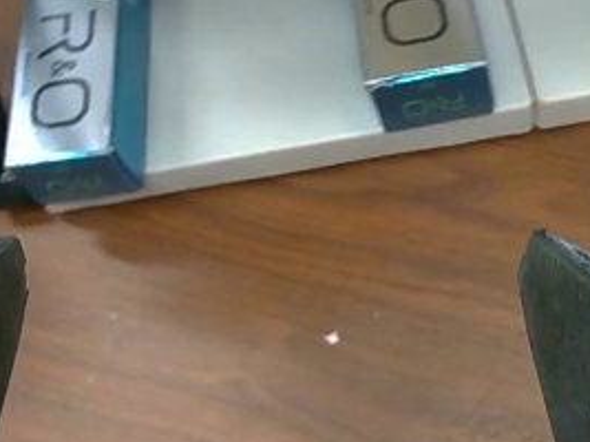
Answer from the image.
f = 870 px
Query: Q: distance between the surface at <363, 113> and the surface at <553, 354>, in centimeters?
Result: It's about 25.0 centimetres.
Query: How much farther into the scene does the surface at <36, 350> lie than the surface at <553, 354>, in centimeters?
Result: Roughly 26.0 centimetres.
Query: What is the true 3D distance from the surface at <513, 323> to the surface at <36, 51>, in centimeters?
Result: Best guess: 23.4 centimetres.
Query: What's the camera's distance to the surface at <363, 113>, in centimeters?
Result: 37.7 centimetres, roughly.
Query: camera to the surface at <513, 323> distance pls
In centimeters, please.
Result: Estimated at 35.7 centimetres.
